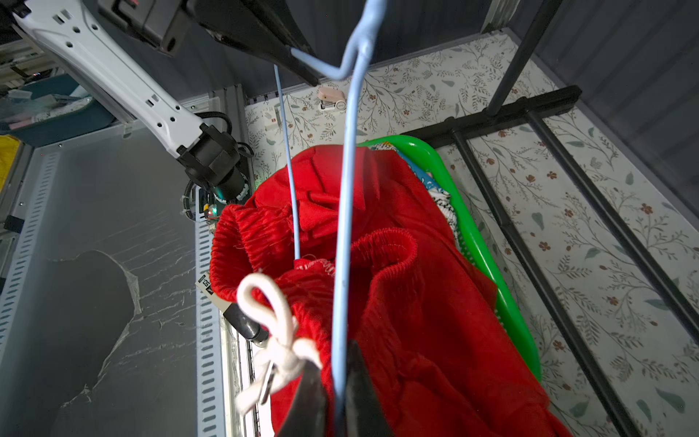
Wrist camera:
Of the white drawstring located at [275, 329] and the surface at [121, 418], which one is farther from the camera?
The surface at [121, 418]
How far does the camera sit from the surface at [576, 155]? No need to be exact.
Roughly 19 in
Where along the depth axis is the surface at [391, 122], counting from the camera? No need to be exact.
Roughly 22 in
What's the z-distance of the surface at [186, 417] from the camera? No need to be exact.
Roughly 14 in
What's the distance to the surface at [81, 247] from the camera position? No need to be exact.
Roughly 19 in
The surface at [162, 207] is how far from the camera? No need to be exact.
Roughly 20 in
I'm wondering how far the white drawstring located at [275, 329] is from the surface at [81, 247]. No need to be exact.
Roughly 25 in
